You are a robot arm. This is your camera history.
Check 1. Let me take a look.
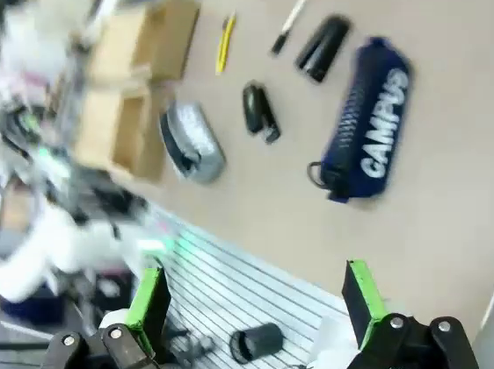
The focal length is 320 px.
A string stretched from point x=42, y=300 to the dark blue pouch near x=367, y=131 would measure 307.1 cm.
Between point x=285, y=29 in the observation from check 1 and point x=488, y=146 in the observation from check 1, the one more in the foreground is point x=488, y=146 in the observation from check 1.
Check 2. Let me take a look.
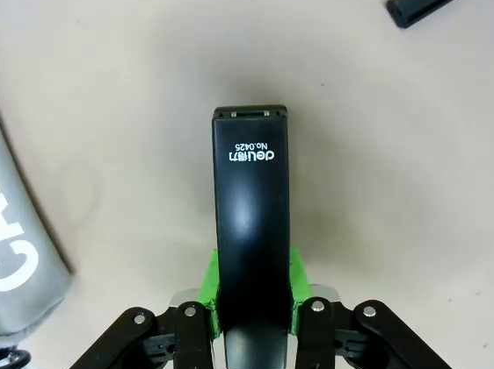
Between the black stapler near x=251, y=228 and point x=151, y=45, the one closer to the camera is the black stapler near x=251, y=228.
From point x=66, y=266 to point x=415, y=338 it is 19.1 cm.
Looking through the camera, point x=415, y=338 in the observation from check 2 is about 8.1 cm away.
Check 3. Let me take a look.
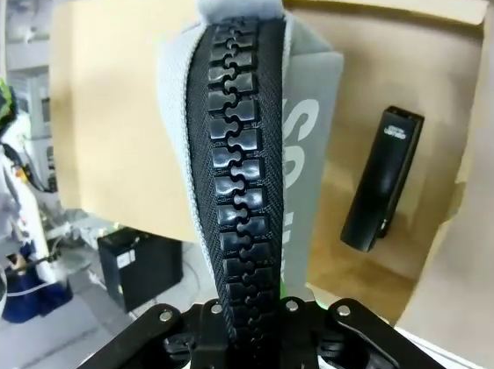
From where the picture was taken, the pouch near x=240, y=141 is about 7.9 cm away.
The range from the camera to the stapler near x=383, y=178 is 23.1 cm.
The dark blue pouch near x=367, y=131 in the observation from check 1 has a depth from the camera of 37.5 cm.
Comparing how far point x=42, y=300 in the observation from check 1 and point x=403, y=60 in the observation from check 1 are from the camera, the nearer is point x=403, y=60 in the observation from check 1.
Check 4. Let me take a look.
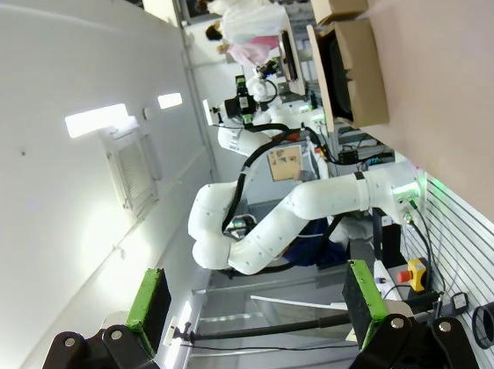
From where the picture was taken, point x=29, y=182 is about 166.2 cm away.
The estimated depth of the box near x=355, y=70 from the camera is 63.5 cm.
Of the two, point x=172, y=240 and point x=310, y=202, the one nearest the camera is point x=310, y=202.
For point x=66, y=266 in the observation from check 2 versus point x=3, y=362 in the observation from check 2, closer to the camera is point x=3, y=362 in the observation from check 2.
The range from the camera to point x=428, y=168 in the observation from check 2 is 15.1 cm.
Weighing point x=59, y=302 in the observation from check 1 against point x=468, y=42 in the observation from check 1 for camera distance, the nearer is point x=468, y=42 in the observation from check 1.
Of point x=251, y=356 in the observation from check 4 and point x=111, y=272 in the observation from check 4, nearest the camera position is point x=111, y=272 in the observation from check 4.
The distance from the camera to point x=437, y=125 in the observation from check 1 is 36.6 cm.
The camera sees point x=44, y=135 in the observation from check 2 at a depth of 14.9 cm.
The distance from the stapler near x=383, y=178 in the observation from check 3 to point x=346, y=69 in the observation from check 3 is 10.5 cm.
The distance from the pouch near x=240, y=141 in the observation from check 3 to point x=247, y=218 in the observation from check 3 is 2.0 cm.
